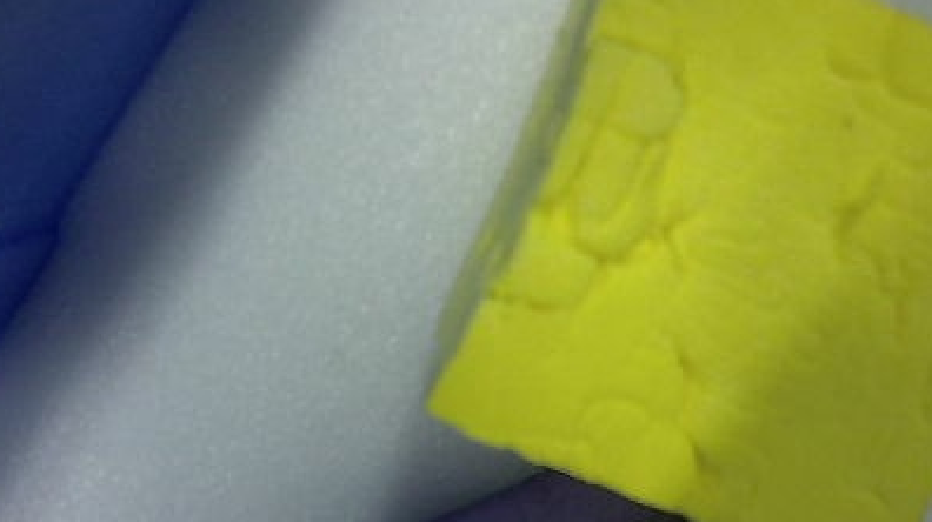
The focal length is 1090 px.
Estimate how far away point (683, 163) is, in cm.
11.9
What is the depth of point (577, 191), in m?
0.12
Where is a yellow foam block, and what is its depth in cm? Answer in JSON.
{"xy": [784, 215], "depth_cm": 12.0}
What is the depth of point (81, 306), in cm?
17.2
